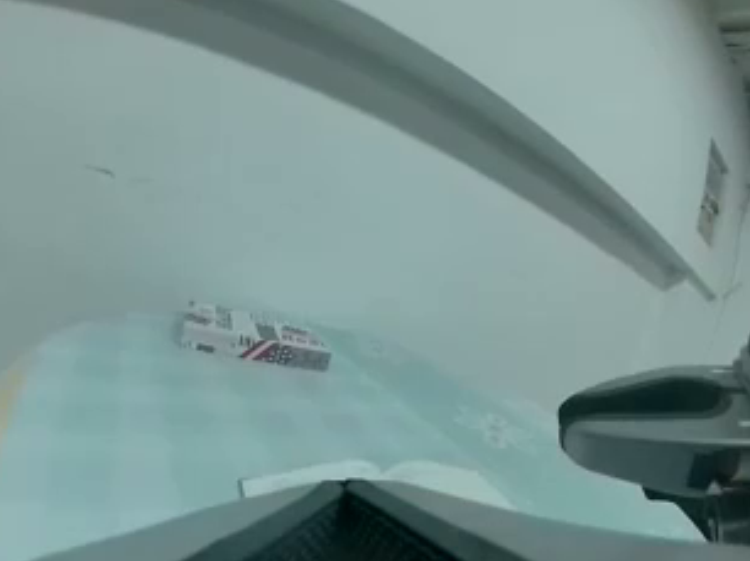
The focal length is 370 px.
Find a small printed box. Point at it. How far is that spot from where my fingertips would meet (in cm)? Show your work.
Where the fingertips would meet: at (352, 476), depth ~ 11.0 cm
Small printed box: at (214, 331), depth ~ 57.3 cm
Forward = object depth - fingertip depth = 57.3 - 11.0 = 46.3 cm
Right of the fingertips ~ -18.7 cm
Down from the fingertips ~ -1.4 cm
Distance = sqrt(forward**2 + right**2 + down**2) = sqrt(46.3**2 + (-18.7)**2 + (-1.4)**2) = 50.0 cm
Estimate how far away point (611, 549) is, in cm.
5.7
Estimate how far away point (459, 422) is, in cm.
58.3
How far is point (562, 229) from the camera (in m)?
1.30
